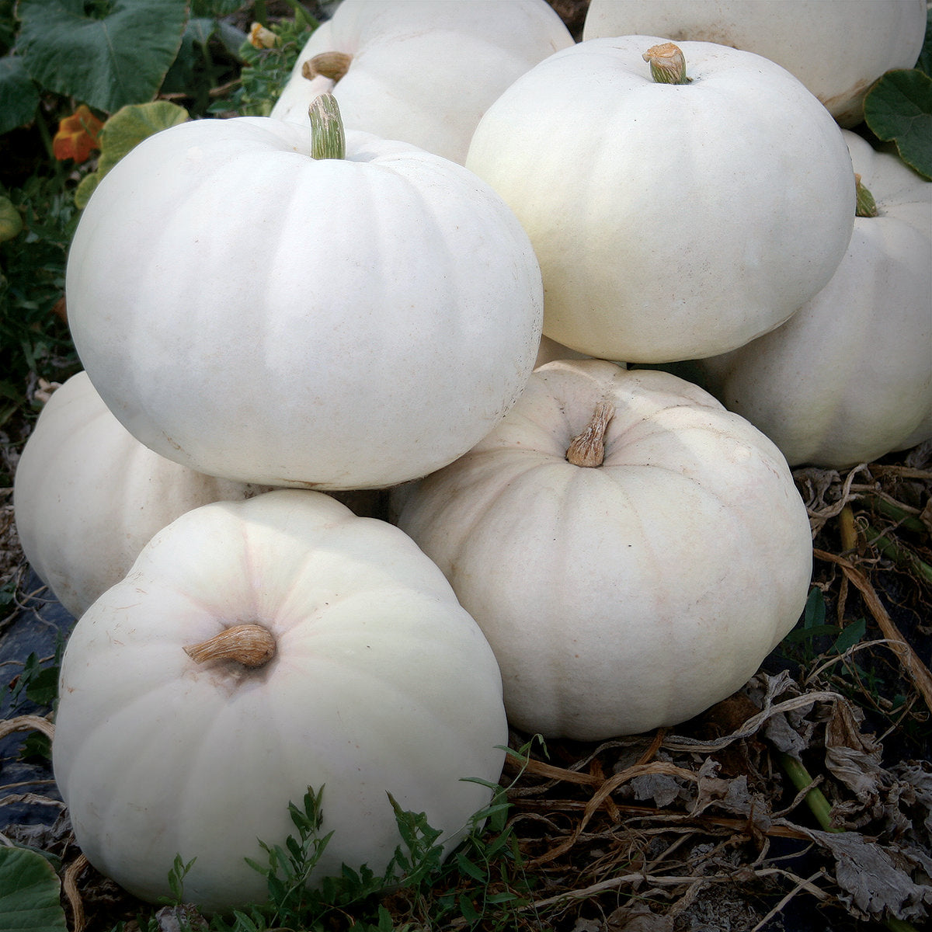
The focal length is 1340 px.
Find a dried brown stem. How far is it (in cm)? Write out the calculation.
Position in the image: (236, 646)
Edges: (185, 652), (274, 642)
Size in pixels = sqrt((274 - 185)^2 + (652 - 642)^2) = 90 px
Real size ≈ 4.7 cm
Depth = focal length * real size / size in pixels = 1340 * 4.7 / 90 = 70.0 cm
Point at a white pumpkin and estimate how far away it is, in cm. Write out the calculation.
Position in the image: (301, 304)
Edges: (70, 270), (536, 337)
Size in pixels = sqrt((536 - 70)^2 + (337 - 270)^2) = 471 px
Real size ≈ 26.0 cm
Depth = focal length * real size / size in pixels = 1340 * 26.0 / 471 = 74.0 cm
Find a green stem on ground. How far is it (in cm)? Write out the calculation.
Position in the image: (812, 792)
Edges: (782, 751), (835, 830)
Size in pixels = sqrt((835 - 782)^2 + (830 - 751)^2) = 95 px
Real size ≈ 5.8 cm
Depth = focal length * real size / size in pixels = 1340 * 5.8 / 95 = 81.8 cm
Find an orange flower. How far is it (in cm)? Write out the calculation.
Position in the image: (76, 135)
Edges: (60, 160), (92, 113)
Size in pixels = sqrt((92 - 60)^2 + (160 - 113)^2) = 57 px
Real size ≈ 5.7 cm
Depth = focal length * real size / size in pixels = 1340 * 5.7 / 57 = 134.0 cm
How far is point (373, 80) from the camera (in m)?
0.985
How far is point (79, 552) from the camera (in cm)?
85.8
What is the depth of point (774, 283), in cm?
85.0
